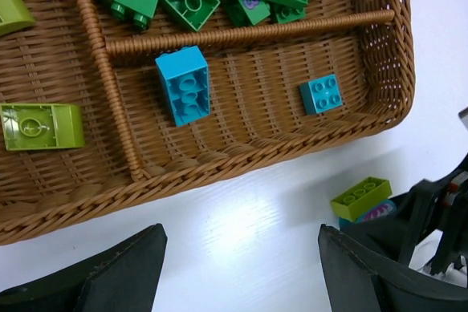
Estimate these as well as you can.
Q1. If the lime brick at pixel (41, 126) were slid straight up to the top edge of the photo, would it still be in the left half?
A1. yes

Q2. To move the lime brick at pixel (41, 126) toward the middle of the image, do I slide it left or right?
A2. right

